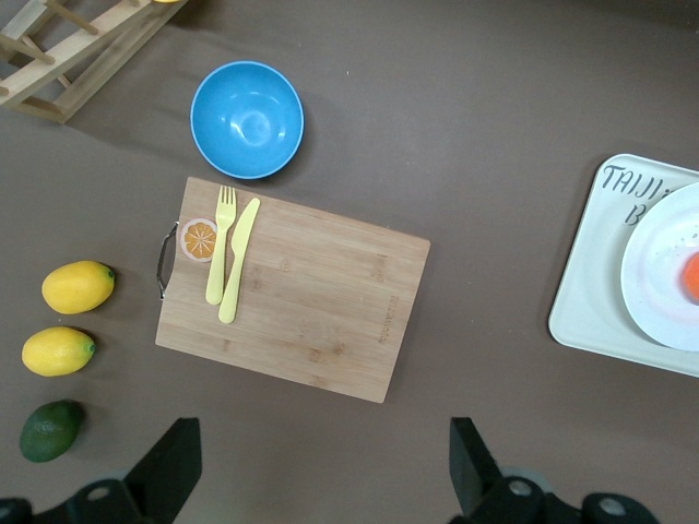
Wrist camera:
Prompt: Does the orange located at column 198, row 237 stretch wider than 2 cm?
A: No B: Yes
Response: B

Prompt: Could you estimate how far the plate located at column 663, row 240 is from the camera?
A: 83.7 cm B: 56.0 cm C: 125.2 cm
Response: B

